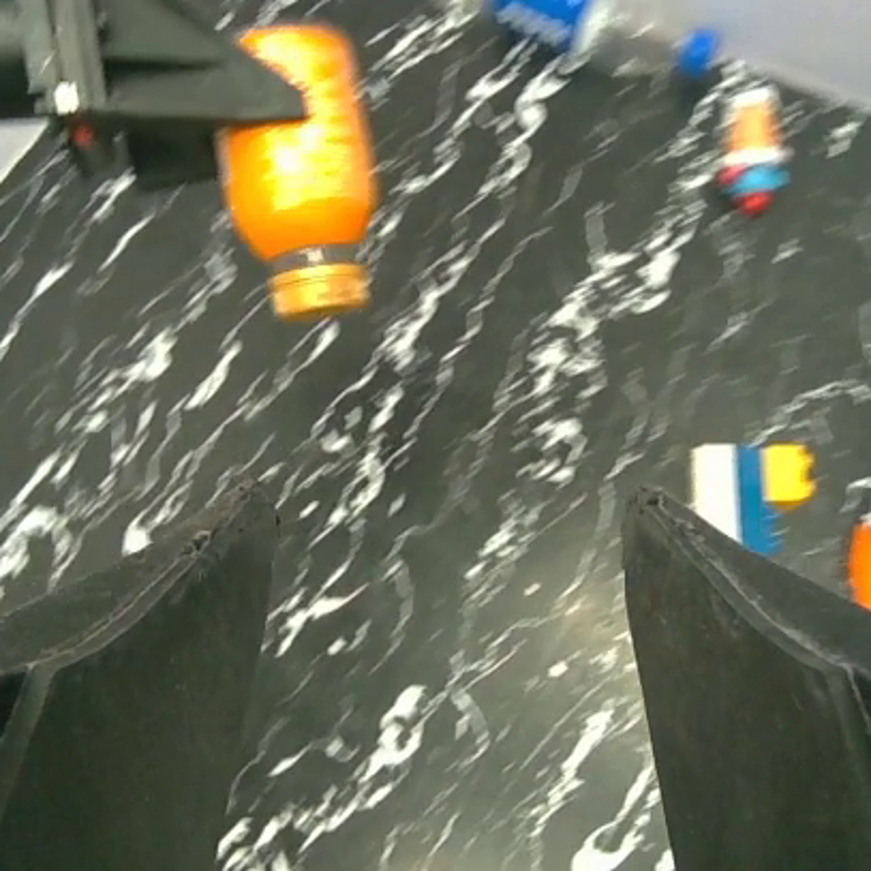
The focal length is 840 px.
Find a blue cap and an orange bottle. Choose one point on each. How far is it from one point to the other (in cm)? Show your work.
Blue cap: pixel (698, 50), depth ≈ 59.7 cm
Orange bottle: pixel (298, 187), depth ≈ 33.7 cm
Gap across the image ≈ 28.7 cm
Depth gap = 59.7 - 33.7 = 26.0 cm
Total distance = √(gap across the image² + depth gap²) = √(28.7² + 26.0²) = 38.7 cm
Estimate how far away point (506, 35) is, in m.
0.68
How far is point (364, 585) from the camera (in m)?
0.53
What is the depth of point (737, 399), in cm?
53.4
